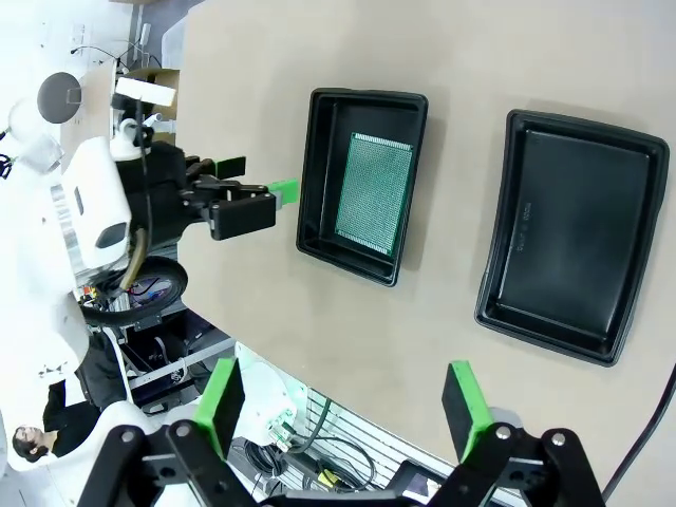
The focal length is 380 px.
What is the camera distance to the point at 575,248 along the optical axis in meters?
0.282

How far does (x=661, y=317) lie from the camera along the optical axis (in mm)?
237

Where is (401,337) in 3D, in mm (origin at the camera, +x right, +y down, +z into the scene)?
(74, 84, 420)

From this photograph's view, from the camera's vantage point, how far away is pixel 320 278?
481mm

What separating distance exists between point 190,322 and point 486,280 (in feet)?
8.175

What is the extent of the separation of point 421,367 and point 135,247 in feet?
1.044

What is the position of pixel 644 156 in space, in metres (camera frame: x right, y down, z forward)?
(0.249, -0.086, 0.223)

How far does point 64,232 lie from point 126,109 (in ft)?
0.335

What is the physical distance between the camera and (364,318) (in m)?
0.448

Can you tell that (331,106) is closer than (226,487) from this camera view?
No

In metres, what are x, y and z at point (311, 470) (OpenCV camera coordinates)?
(-0.058, 0.463, 0.758)

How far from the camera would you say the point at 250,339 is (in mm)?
612

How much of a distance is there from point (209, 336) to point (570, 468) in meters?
2.568

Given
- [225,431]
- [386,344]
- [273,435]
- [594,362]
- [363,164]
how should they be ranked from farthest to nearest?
1. [273,435]
2. [386,344]
3. [363,164]
4. [594,362]
5. [225,431]

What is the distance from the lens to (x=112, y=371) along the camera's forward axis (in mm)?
1511

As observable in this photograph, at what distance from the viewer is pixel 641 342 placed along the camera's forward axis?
0.827ft

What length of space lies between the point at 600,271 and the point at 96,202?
1.276ft

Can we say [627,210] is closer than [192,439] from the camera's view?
No

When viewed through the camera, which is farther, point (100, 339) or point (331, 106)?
point (100, 339)

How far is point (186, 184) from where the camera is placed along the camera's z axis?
11.72 inches

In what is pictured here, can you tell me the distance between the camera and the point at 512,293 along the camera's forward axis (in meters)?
0.325

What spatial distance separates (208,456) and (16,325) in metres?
0.238

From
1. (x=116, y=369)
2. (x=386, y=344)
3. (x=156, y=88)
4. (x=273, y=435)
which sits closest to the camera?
(x=156, y=88)
